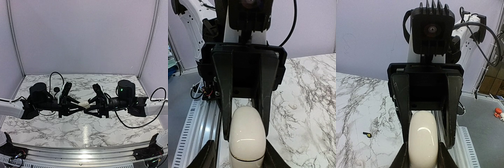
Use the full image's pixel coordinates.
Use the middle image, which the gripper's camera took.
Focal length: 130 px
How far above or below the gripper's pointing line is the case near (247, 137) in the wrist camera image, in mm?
Up by 28 millimetres

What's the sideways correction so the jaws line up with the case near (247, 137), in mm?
Right by 5 millimetres

